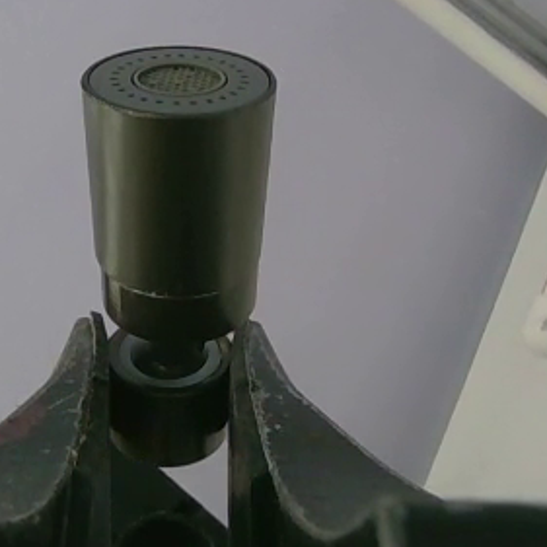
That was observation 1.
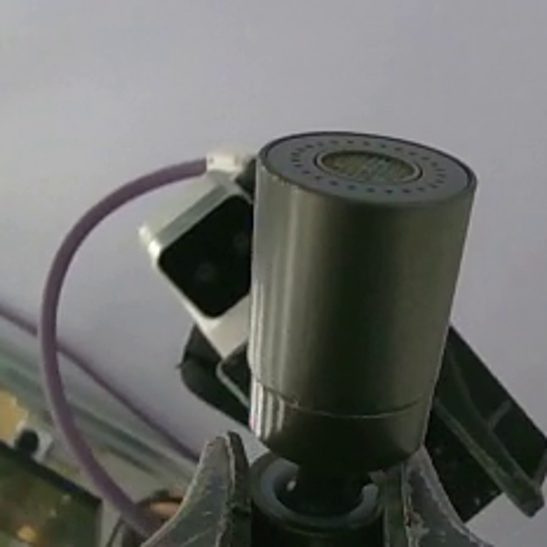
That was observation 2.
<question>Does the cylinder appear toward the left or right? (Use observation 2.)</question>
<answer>right</answer>
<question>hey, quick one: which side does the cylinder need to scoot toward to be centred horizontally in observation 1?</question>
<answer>right</answer>
